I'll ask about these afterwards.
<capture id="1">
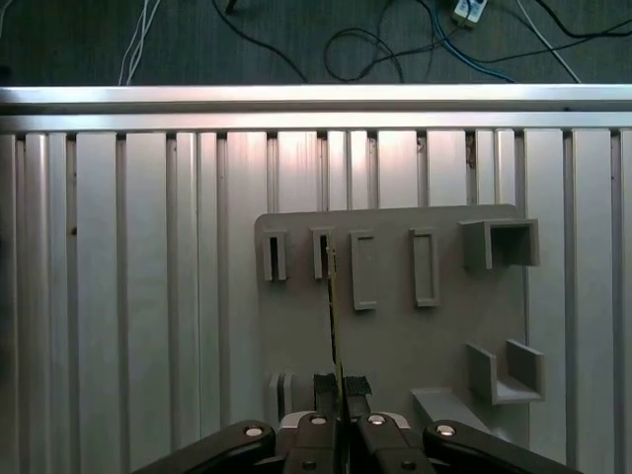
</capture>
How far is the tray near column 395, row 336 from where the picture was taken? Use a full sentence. From the viewpoint of this photo, the tray near column 395, row 336 is 30.3 cm away.
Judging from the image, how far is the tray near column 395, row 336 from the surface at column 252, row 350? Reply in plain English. Straight-line distance, the tray near column 395, row 336 to the surface at column 252, row 350: 11.2 cm.
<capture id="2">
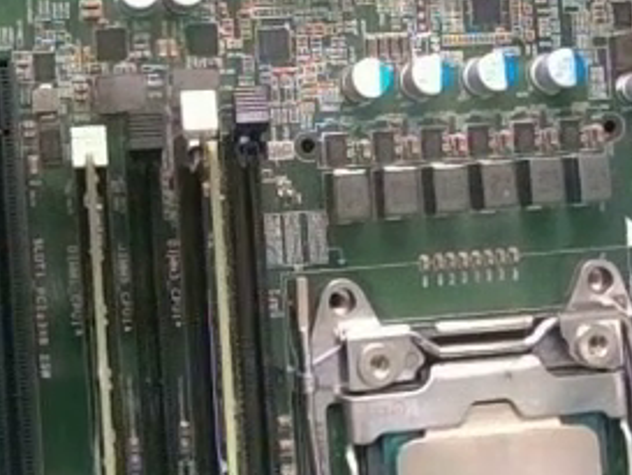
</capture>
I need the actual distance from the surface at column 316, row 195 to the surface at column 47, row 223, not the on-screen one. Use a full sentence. The surface at column 316, row 195 and the surface at column 47, row 223 are 5.5 cm apart.
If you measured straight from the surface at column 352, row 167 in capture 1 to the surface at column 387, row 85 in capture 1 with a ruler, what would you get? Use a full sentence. The surface at column 387, row 85 in capture 1 lies at a distance from the surface at column 352, row 167 in capture 1 of about 7.1 cm.
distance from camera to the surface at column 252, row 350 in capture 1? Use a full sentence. The surface at column 252, row 350 in capture 1 has a depth from the camera of 30.7 cm.
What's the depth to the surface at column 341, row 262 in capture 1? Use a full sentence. The depth at the surface at column 341, row 262 in capture 1 is 30.1 cm.
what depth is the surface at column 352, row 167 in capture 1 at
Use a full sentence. The camera is separated from the surface at column 352, row 167 in capture 1 by 31.1 cm.
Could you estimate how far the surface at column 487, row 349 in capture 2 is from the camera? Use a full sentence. The camera sees the surface at column 487, row 349 in capture 2 at a depth of 19.7 cm.
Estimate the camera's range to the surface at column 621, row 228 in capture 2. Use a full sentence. The depth of the surface at column 621, row 228 in capture 2 is 20.7 cm.
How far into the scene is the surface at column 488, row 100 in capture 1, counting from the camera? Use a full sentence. From where the picture was taken, the surface at column 488, row 100 in capture 1 is about 31.2 cm away.
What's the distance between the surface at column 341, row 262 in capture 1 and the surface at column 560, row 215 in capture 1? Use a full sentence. The direct distance between the surface at column 341, row 262 in capture 1 and the surface at column 560, row 215 in capture 1 works out to 18.2 cm.
